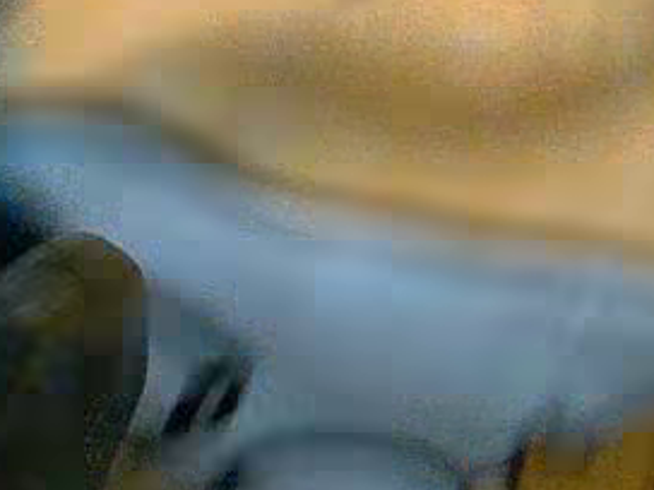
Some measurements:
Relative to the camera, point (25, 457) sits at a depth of 7.3 cm.
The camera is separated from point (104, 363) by 9.2 cm.
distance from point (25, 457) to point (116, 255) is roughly 3.4 cm
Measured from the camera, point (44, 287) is 8.8 cm away.
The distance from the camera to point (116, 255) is 10.4 cm.
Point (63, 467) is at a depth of 8.1 cm.
